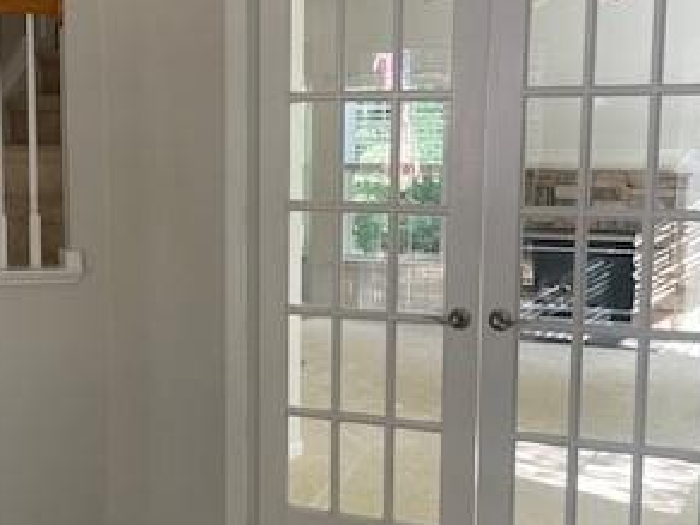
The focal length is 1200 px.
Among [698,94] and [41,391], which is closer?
[698,94]

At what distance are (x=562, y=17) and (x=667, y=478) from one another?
4.25 feet

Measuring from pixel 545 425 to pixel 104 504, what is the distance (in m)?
1.54

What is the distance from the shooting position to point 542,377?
3.45 metres

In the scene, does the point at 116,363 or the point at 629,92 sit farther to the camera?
the point at 116,363

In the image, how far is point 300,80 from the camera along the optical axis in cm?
368

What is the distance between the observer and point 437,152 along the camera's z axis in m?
3.52

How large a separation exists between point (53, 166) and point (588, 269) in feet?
6.19

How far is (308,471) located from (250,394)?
307 millimetres

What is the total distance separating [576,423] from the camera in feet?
11.2

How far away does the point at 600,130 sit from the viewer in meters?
3.31

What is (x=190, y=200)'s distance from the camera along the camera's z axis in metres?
3.80

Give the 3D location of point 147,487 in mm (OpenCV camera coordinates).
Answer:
(-679, 754, 3956)

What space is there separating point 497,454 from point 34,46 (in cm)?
214

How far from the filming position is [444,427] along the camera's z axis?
3.58 m

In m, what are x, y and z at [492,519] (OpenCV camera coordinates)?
(0.42, 0.76, 3.54)

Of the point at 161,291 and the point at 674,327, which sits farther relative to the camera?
the point at 161,291

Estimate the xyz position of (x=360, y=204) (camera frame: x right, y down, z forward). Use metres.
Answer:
(0.03, -0.17, 3.62)

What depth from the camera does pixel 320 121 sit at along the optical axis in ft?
12.0

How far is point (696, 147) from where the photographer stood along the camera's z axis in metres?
3.20

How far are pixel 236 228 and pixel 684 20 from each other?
56.6 inches
